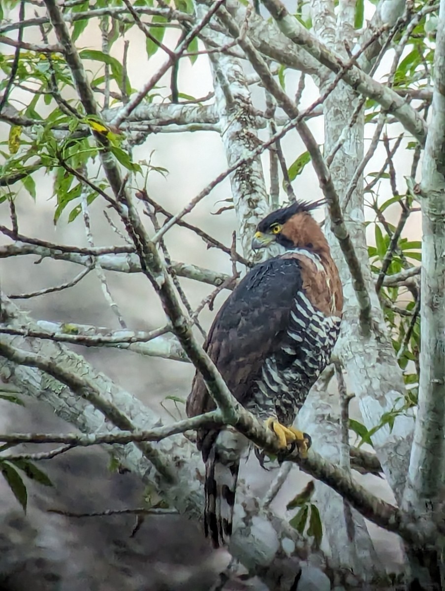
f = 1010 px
**Question:** Give an estimate of the distance between the spot at pixel 79,420 and the thin twig at 117,511.
Options: 0.6 feet | 1.0 feet
**Answer:** 0.6 feet

**Question:** Give an estimate of the distance between the spot at pixel 225,354 and the spot at pixel 146,501.
Options: 7.7 feet | 1.9 feet | 3.8 feet | 0.9 feet
**Answer:** 0.9 feet

**Question:** The thin twig at 117,511 — depth?
Options: 12.1 feet | 58.4 feet | 5.5 feet | 26.6 feet
**Answer:** 5.5 feet

**Question:** What depth does the camera see the spot at pixel 146,501 at?
Options: 5.6 feet | 3.9 feet
**Answer:** 5.6 feet

